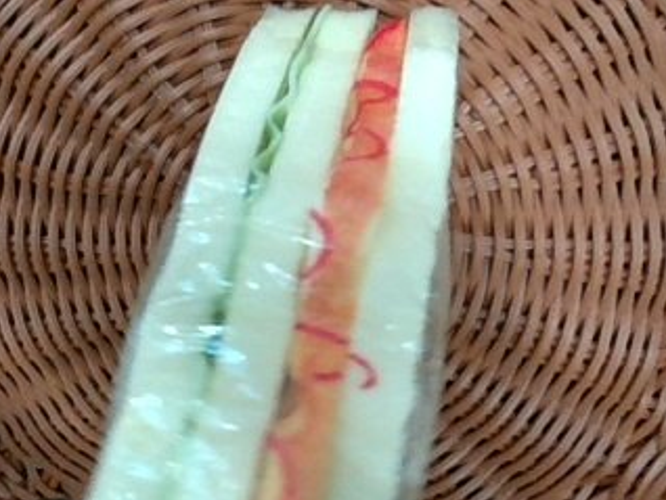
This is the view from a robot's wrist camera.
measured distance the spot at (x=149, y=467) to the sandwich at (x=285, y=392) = 1.1 inches
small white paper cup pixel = Small white paper cup not found
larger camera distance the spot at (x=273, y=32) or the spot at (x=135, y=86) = The spot at (x=135, y=86)
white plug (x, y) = No white plug in view
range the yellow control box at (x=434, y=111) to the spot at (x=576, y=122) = Not in this picture
